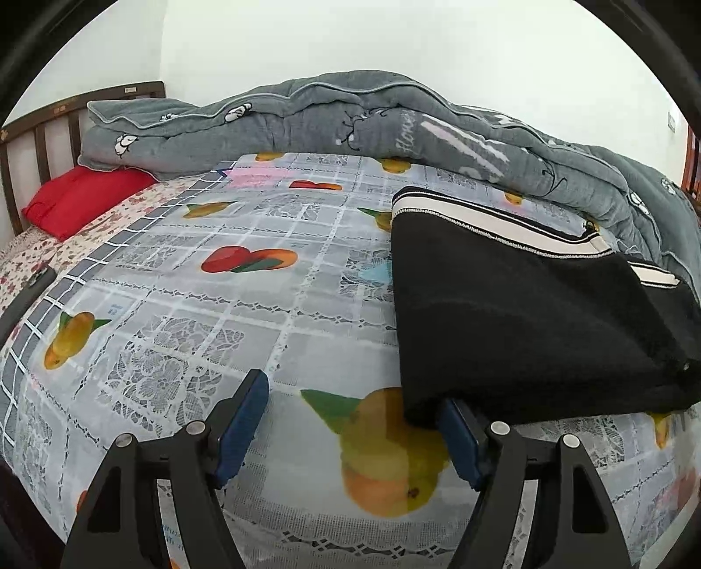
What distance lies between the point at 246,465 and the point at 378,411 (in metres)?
0.063

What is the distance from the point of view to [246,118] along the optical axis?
45.0cm

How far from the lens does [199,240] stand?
0.776 ft

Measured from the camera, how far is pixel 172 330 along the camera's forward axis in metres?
0.143

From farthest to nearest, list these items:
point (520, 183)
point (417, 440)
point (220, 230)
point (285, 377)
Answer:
1. point (520, 183)
2. point (220, 230)
3. point (285, 377)
4. point (417, 440)

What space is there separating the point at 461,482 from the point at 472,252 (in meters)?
0.161

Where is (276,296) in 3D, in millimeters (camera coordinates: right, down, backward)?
(-46, -4, -174)

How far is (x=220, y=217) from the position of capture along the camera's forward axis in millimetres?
284

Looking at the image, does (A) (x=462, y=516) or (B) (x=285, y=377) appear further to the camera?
(B) (x=285, y=377)

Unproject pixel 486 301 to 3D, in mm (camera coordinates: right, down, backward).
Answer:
(80, -1, -139)

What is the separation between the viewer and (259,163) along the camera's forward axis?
438 mm

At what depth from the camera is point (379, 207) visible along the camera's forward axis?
32.1 centimetres

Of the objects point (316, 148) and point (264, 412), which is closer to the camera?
point (264, 412)

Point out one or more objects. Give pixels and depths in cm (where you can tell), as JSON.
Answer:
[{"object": "dark wooden headboard", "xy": [43, 153]}, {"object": "fruit-and-lace patterned sheet", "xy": [218, 307]}, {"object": "rolled grey quilt", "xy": [350, 118], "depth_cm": 44.9}, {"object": "red pillow", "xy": [83, 196]}]

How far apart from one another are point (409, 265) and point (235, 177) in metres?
0.399

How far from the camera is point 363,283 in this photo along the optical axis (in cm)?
19.0

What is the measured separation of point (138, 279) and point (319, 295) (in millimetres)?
164

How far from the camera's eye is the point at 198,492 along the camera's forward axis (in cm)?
4.6
